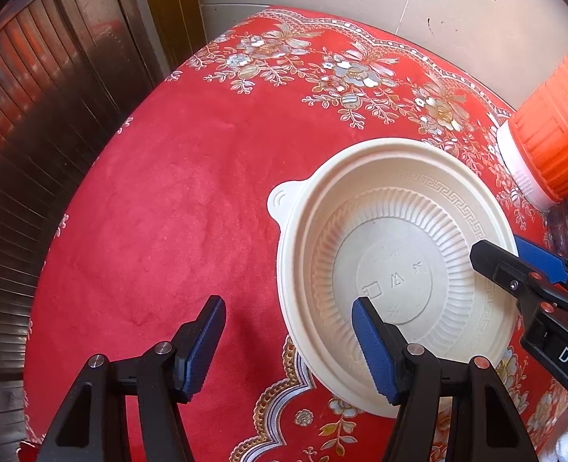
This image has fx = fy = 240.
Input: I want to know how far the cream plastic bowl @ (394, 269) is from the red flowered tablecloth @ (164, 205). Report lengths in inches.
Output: 6.3 inches
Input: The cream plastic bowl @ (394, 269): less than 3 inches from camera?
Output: no
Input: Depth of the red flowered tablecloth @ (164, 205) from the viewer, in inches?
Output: 6.1 inches
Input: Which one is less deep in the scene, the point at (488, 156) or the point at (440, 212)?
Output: the point at (440, 212)
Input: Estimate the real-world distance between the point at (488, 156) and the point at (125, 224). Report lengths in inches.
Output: 13.7 inches
